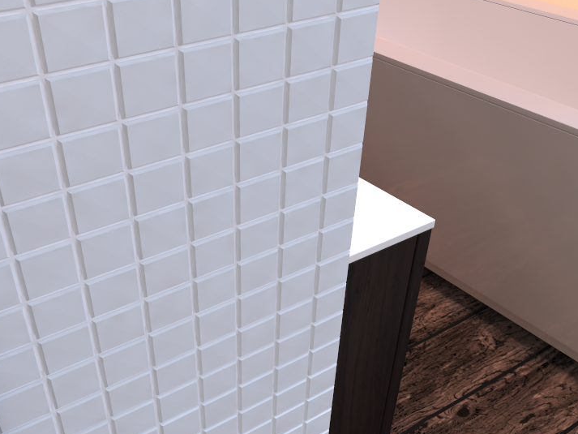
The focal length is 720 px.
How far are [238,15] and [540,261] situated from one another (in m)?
1.67

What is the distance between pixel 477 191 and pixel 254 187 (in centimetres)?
165

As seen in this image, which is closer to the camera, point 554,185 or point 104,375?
point 104,375

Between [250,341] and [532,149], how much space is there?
147 centimetres

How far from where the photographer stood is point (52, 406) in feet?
0.85

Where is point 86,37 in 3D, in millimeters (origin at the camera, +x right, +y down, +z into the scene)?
(-55, -49, 194)

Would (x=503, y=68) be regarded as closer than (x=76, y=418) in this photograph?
No

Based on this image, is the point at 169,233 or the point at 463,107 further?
the point at 463,107

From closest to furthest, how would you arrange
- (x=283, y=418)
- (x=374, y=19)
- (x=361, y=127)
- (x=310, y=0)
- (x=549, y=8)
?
(x=310, y=0), (x=374, y=19), (x=361, y=127), (x=283, y=418), (x=549, y=8)

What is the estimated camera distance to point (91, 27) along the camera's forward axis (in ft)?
0.63

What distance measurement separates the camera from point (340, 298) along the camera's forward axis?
0.34 meters

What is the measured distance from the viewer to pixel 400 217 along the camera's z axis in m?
0.83

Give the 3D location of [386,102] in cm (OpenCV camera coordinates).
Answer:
(26, -31, 198)

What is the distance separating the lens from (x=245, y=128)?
246 millimetres

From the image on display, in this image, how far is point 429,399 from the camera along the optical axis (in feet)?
5.87

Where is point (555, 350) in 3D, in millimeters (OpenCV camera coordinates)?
(713, 359, 1956)

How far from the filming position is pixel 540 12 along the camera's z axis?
2323 millimetres

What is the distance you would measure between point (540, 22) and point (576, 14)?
0.11 metres

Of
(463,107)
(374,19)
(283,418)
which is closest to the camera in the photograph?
(374,19)

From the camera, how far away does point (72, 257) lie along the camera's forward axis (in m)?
0.23

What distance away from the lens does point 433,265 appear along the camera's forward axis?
2.19m

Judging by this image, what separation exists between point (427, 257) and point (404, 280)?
1.29m
